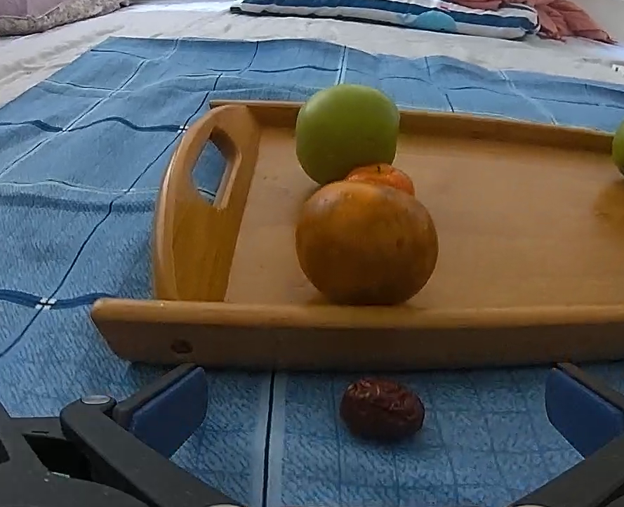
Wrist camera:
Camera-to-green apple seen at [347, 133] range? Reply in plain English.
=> The depth at the green apple seen at [347, 133] is 26.2 centimetres.
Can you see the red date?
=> yes
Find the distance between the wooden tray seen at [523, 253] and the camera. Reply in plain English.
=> Along the camera's viewing axis, the wooden tray seen at [523, 253] is 24.8 centimetres out.
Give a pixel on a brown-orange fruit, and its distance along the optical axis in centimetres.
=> [367, 242], 17.6 centimetres
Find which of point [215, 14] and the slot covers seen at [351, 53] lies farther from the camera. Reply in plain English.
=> I don't see any slot covers in this image.
